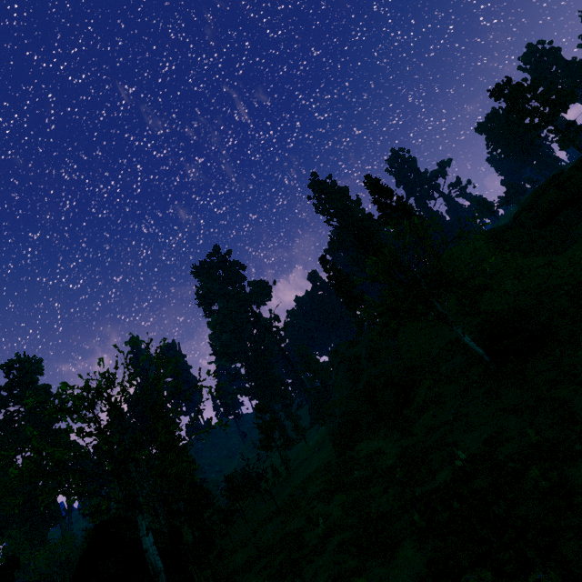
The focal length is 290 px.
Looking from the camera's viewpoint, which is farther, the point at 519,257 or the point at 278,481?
the point at 278,481

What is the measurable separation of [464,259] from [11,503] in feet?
294

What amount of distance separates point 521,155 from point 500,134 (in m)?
7.63

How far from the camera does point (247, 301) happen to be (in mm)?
78688

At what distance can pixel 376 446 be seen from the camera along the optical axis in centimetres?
2389

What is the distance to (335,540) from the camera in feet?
39.1

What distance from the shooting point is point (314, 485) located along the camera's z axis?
27.0 meters

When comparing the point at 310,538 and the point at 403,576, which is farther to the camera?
the point at 310,538

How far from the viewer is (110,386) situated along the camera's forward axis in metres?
20.3

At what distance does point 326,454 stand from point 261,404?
1524 cm

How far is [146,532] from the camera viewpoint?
17.5 meters

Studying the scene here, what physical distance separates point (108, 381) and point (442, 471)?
21.9 meters

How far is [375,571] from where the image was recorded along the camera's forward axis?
8.38m

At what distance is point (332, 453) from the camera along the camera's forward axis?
3534 centimetres

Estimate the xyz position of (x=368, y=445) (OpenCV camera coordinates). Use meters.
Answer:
(7.09, 14.05, 26.53)

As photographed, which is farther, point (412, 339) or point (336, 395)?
point (336, 395)

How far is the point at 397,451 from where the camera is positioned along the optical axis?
18.0 meters

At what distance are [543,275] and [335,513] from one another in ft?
78.5

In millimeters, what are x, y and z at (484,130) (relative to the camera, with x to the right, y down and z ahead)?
(52876, -43918, 79625)

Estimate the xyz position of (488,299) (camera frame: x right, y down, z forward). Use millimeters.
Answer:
(18235, 796, 26828)

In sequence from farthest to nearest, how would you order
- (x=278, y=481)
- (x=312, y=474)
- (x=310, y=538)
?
(x=278, y=481)
(x=312, y=474)
(x=310, y=538)

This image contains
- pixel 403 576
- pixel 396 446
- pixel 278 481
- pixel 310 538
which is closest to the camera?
pixel 403 576

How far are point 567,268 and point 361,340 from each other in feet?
97.3
